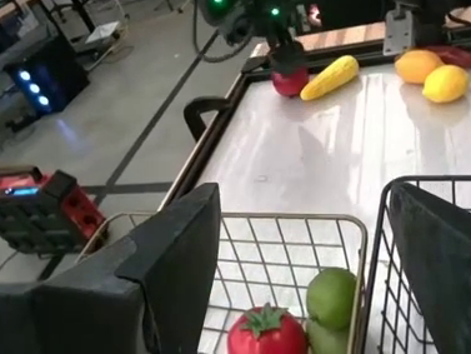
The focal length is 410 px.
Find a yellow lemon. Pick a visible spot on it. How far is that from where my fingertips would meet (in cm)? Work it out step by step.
Where the fingertips would meet: pixel (305, 203), depth ≈ 11.0 cm
Yellow lemon: pixel (417, 61), depth ≈ 64.8 cm
Ahead = object depth - fingertip depth = 64.8 - 11.0 = 53.8 cm
Right of the fingertips ≈ 23.1 cm
Down from the fingertips ≈ -13.3 cm
Straight-line distance = √(ahead² + right² + down²) = √(53.8² + 23.1² + (-13.3)²) = 60.0 cm
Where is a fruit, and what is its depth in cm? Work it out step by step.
Position in the image: (445, 83)
Opposite edges: (425, 84), (467, 84)
Size in pixels = 467 - 425 = 42 px
True size ≈ 5.9 cm
Distance = focal length × true size / size in pixels = 410 × 5.9 / 42 = 57.6 cm
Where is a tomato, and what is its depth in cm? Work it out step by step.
Position in the image: (267, 333)
Opposite edges: (231, 328), (301, 328)
Size in pixels = 301 - 231 = 70 px
True size ≈ 6.2 cm
Distance = focal length × true size / size in pixels = 410 × 6.2 / 70 = 36.3 cm
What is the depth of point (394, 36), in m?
0.786
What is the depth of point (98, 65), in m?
4.048
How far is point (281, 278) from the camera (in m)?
0.461
